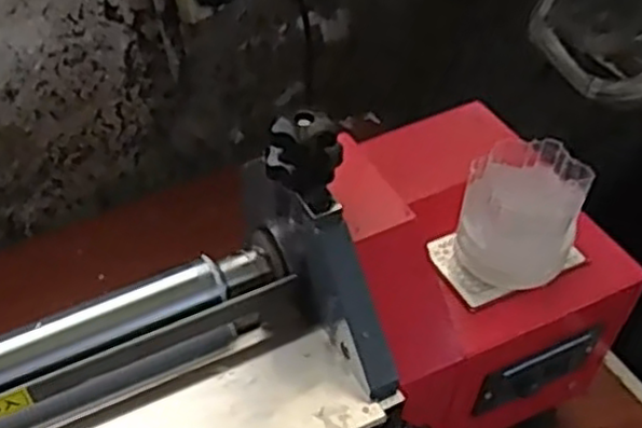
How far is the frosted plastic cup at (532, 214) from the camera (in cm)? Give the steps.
Opposite edges: (547, 138), (499, 288)
Actual span ≈ 10.7 cm
Apparent span = √((547 − 499)² + (288 − 138)²) = 157 px
Focal length ≈ 780 px
Depth = focal length × actual span / apparent span = 780 × 10.7 / 157 = 53.2 cm
